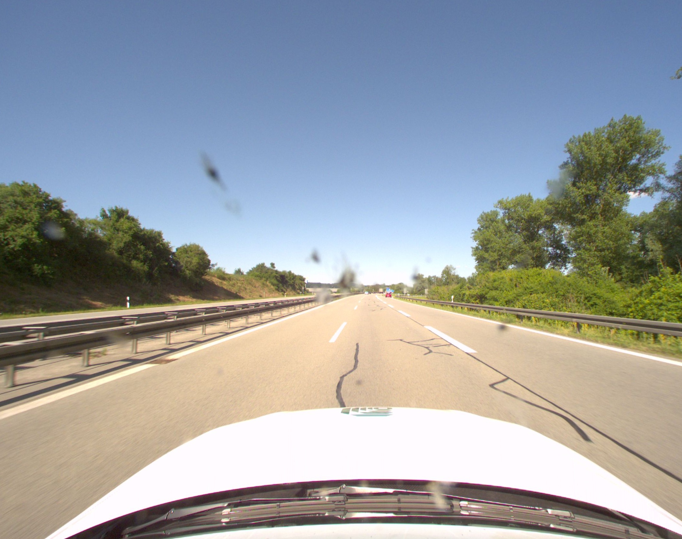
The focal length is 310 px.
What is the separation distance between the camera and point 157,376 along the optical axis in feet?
19.6

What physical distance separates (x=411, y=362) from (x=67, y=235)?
114 ft

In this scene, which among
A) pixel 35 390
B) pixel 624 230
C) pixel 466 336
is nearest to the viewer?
pixel 35 390

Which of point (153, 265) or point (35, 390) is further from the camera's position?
point (153, 265)

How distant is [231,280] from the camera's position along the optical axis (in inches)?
2665

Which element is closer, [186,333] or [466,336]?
[466,336]

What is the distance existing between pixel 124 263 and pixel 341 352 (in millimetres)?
39389

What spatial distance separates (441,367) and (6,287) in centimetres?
3199

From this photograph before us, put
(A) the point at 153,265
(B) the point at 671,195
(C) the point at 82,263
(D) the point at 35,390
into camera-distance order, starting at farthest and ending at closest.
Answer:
(B) the point at 671,195 > (A) the point at 153,265 > (C) the point at 82,263 > (D) the point at 35,390

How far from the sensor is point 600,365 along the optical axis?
584 centimetres

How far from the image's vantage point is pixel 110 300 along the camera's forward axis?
31.7 metres

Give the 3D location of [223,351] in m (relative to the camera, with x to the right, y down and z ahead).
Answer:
(-3.03, 2.13, 8.27)

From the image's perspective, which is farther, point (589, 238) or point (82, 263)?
point (589, 238)

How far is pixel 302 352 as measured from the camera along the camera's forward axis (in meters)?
7.96

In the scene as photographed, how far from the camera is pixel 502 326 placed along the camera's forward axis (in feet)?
43.3

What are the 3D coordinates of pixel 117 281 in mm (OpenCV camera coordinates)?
(-24081, 1484, 35907)

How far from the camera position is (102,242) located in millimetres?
34149

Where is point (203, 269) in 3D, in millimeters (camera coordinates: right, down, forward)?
(-20839, 176, 50017)

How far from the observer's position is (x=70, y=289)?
2940 cm

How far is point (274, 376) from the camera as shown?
18.6ft

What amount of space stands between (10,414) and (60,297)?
2951 cm

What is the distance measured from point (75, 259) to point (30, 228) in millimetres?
8661

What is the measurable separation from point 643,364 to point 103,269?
4170cm
